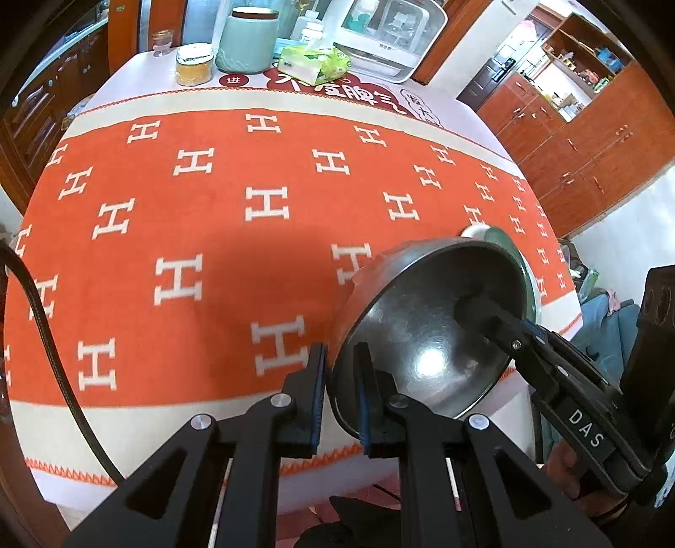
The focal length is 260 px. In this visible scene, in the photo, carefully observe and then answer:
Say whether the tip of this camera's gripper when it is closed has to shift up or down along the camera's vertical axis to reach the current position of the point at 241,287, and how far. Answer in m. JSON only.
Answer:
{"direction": "up", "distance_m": 0.034}

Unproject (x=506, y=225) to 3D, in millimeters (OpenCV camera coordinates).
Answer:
(350, -124, 439)

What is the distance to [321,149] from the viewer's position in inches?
12.52

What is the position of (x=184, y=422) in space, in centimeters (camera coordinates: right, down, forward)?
(-12.1, 10.8, 16.0)

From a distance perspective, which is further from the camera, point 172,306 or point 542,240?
point 542,240

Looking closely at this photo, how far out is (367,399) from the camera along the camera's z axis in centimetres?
7.9

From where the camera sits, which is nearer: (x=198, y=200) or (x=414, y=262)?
(x=414, y=262)

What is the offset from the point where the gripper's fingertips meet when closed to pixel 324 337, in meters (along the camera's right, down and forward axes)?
(-0.010, 0.011, 0.098)

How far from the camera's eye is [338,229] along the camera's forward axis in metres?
0.277

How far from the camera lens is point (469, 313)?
0.129 metres

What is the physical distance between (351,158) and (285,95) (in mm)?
182

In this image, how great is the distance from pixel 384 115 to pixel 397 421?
20.57 inches

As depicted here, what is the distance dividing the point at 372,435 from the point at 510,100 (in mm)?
2583

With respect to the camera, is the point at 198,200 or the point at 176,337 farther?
the point at 198,200

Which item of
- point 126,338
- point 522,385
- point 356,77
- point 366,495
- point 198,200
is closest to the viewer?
point 126,338

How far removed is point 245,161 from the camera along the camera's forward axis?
0.268 metres

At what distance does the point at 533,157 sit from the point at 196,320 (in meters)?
2.321

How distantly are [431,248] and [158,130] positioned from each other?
1.204 ft

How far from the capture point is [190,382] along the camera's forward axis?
0.174 metres

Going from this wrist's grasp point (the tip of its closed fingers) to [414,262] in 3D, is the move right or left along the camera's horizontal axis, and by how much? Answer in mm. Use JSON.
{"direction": "right", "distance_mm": 27}

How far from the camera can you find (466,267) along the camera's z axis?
12.1 centimetres

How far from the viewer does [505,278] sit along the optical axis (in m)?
0.112

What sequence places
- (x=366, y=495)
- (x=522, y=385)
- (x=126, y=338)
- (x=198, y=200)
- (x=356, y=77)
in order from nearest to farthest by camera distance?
(x=126, y=338), (x=366, y=495), (x=198, y=200), (x=522, y=385), (x=356, y=77)

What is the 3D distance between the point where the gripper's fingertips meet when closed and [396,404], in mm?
59

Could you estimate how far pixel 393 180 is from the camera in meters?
0.345

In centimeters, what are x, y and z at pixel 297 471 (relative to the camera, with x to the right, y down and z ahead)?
(-3.2, 15.5, 17.6)

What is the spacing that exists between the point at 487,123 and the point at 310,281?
2495mm
